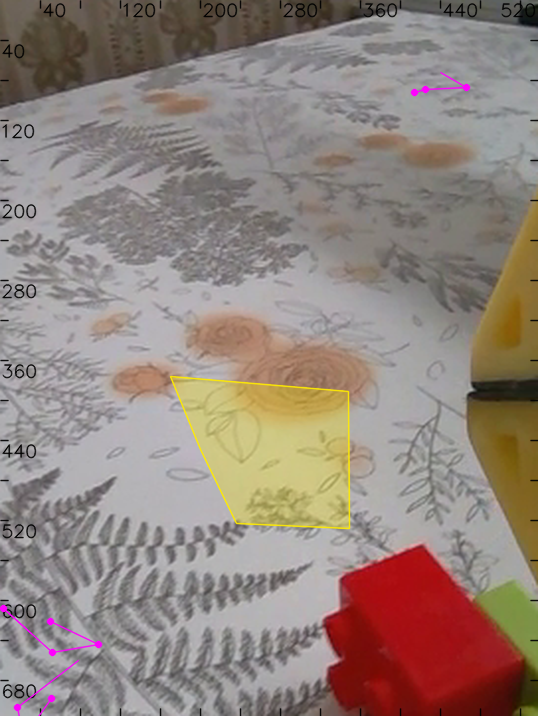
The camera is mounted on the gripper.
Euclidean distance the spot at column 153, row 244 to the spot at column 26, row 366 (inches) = 4.2
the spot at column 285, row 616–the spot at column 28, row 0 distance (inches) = 25.5
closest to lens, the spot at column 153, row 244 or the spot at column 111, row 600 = spot at column 111, row 600
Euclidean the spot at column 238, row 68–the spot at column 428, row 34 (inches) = 6.6
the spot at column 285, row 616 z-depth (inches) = 7.1
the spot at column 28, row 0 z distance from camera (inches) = 26.3
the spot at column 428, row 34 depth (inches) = 26.9
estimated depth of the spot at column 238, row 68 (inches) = 25.7
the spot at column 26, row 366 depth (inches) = 11.2
